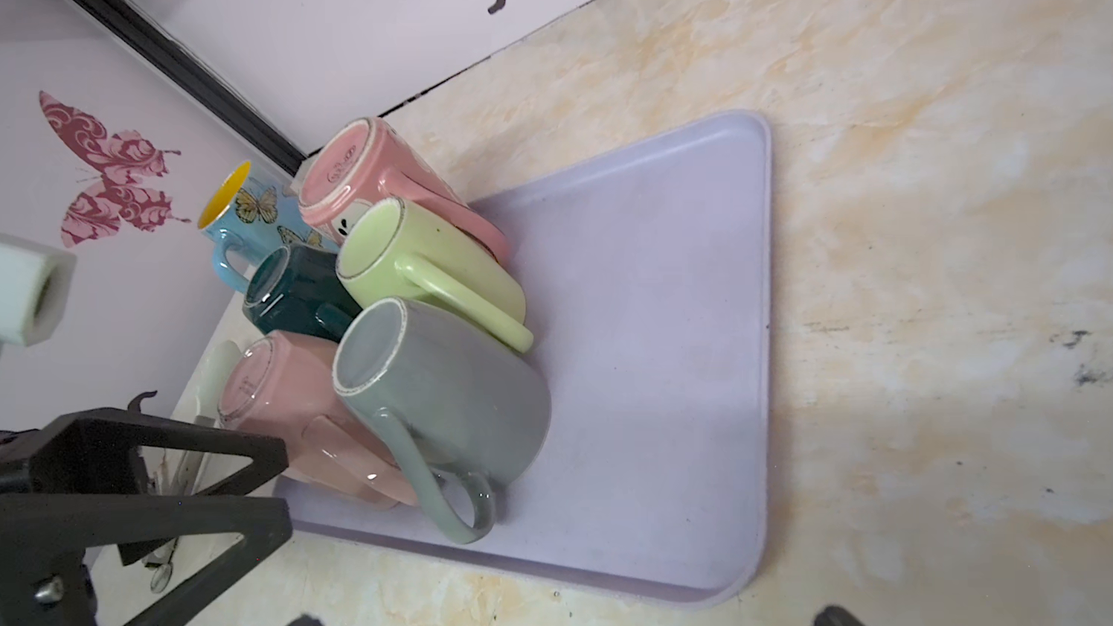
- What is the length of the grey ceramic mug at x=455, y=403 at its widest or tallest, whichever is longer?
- approx. 4.7 in
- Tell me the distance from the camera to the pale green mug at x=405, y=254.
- approx. 11.2 in
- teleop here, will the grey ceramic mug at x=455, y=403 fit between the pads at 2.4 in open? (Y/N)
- N
